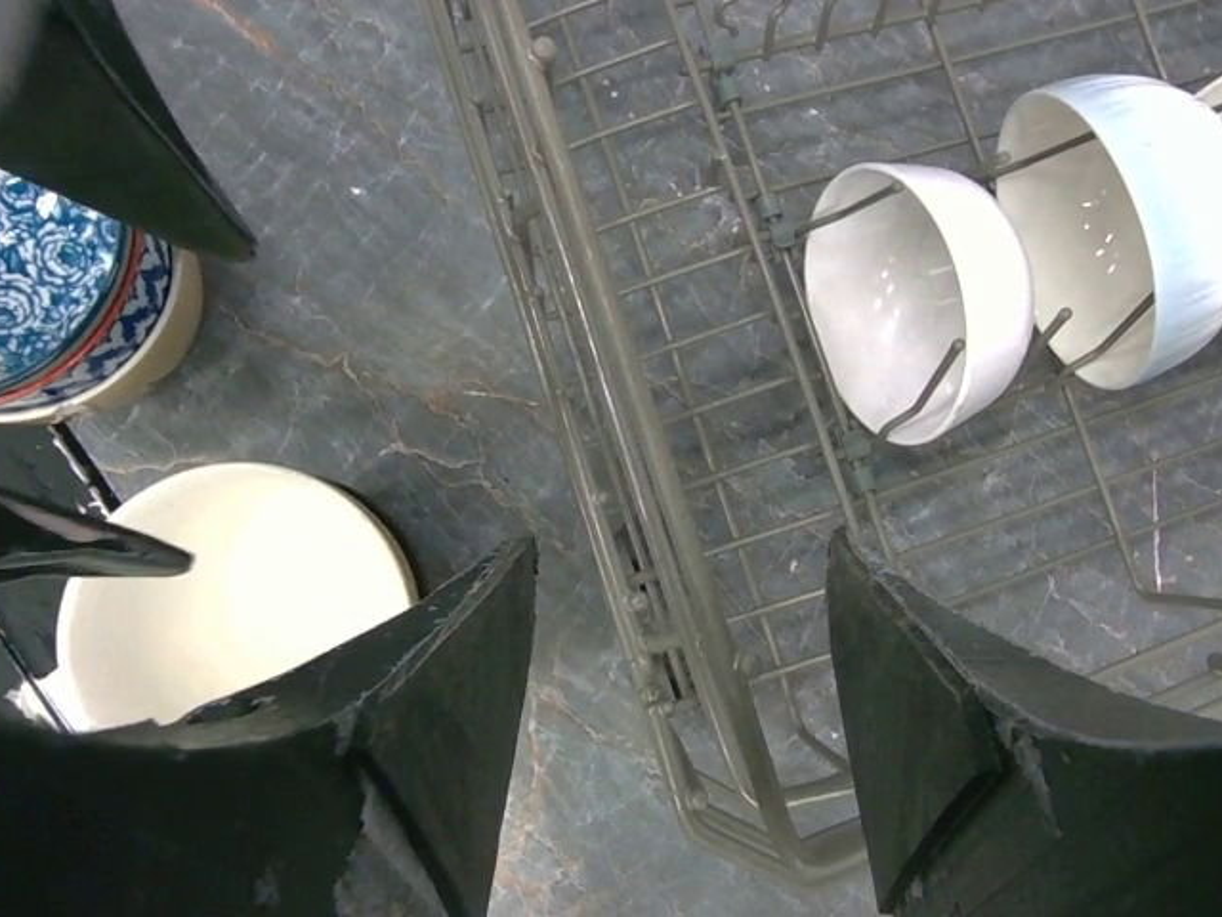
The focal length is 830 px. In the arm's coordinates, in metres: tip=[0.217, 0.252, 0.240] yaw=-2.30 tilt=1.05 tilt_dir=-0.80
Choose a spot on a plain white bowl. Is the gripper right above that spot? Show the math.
Plain white bowl: pixel (915, 266)
Going straight down, the gripper lands at: (680, 553)
Error right in the picture ≈ 0.113 m
Error up in the picture ≈ 0.123 m
Picture right, in the arm's axes = (cos(yaw), sin(yaw)) = (cos(-2.30), sin(-2.30)) = (-0.666, -0.746)
Picture up, in the arm's axes = (-sin(yaw), cos(yaw)) = (0.746, -0.666)
Move = error right * picture right + error up * picture up = 0.113 * (-0.666, -0.746) + 0.123 * (0.746, -0.666) = (0.016, -0.166) m
New position = tip + move = (0.217, 0.252) + (0.016, -0.166) = (0.233, 0.086) m
Distance to move = sqrt(0.016^2 + (-0.166)^2) = 0.167 m
Lined up (within 0.02 m)? 0.167 >= 0.02, so no
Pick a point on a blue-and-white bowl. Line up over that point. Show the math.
Blue-and-white bowl: pixel (4, 258)
Going straight down, the gripper lands at: (680, 553)
Error right in the picture ≈ -0.240 m
Error up in the picture ≈ 0.118 m
Picture right, in the arm's axes = (cos(yaw), sin(yaw)) = (cos(-2.30), sin(-2.30)) = (-0.666, -0.746)
Picture up, in the arm's axes = (-sin(yaw), cos(yaw)) = (0.746, -0.666)
Move = error right * picture right + error up * picture up = -0.240 * (-0.666, -0.746) + 0.118 * (0.746, -0.666) = (0.248, 0.100) m
New position = tip + move = (0.217, 0.252) + (0.248, 0.100) = (0.465, 0.352) m
Distance to move = sqrt(0.248^2 + 0.100^2) = 0.267 m
Already lined up (within 0.02 m)? 0.267 >= 0.02, so no
